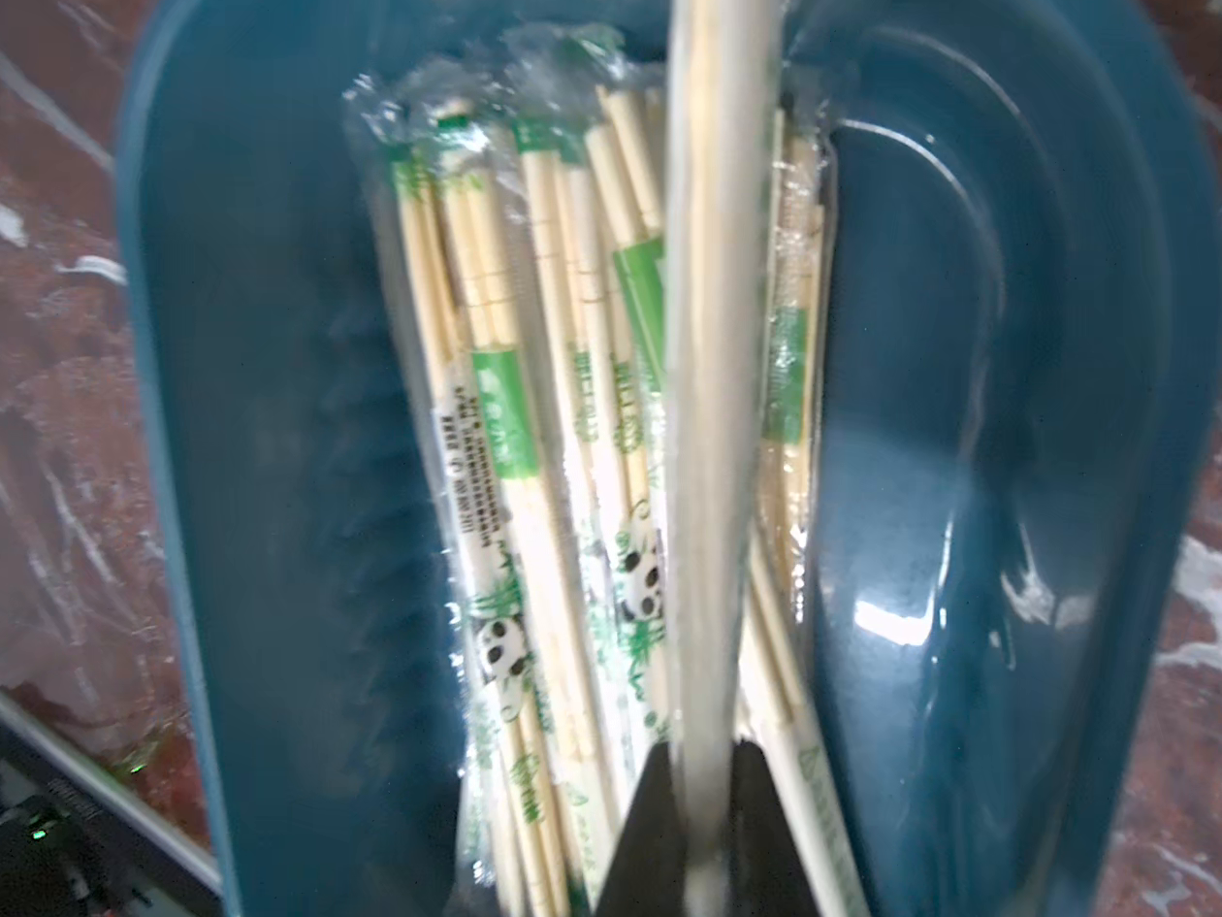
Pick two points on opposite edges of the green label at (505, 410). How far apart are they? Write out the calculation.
True size ≈ 2.6 cm
Edge pixels: (495, 351), (517, 478)
Size in the image = √((517 − 495)² + (478 − 351)²) = 129 px
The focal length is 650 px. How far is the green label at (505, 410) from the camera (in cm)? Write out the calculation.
Depth = focal length × true size ÷ size in the image = 650 × 2.6 ÷ 129 = 13.1 cm
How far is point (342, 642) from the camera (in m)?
0.165
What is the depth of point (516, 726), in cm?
16.6
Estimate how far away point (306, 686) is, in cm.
15.8
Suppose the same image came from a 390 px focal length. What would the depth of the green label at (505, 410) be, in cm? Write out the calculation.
Depth = focal length × true size ÷ size in the image = 390 × 2.6 ÷ 129 = 7.9 cm
